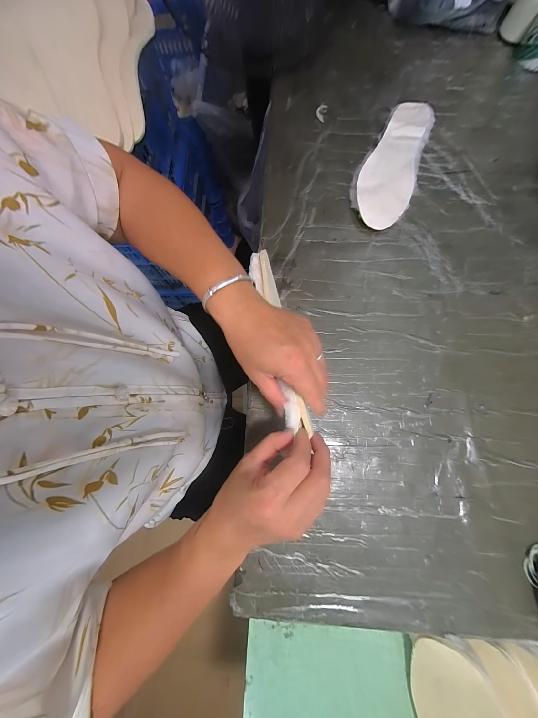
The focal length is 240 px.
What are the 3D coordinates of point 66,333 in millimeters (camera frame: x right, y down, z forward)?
(-157, -20, 185)

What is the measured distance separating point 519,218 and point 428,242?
0.16 metres

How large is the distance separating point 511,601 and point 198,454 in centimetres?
40.5

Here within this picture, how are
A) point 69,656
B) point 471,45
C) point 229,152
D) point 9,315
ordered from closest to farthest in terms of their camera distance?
point 9,315, point 69,656, point 471,45, point 229,152

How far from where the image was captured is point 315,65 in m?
0.47

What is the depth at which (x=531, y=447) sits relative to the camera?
0.32 m

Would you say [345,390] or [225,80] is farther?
[225,80]

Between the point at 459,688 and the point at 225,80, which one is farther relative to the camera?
the point at 225,80

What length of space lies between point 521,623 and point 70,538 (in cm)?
47.5

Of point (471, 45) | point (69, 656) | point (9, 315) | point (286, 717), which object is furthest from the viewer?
point (471, 45)

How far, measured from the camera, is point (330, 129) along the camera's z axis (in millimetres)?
456

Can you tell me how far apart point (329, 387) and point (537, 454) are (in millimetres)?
283

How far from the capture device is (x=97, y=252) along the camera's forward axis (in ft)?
0.74

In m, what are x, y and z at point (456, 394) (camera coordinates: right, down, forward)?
(0.269, 0.051, 0.342)

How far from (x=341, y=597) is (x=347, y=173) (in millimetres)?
643

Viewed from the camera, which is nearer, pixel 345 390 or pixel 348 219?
pixel 345 390

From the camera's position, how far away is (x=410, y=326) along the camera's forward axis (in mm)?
370

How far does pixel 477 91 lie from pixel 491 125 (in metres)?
0.09

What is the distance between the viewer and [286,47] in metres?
0.52

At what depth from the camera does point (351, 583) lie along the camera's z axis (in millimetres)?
289

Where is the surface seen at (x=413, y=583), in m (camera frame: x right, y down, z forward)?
(0.174, 0.271, 0.287)

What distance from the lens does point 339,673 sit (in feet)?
1.02

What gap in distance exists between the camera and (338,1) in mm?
429
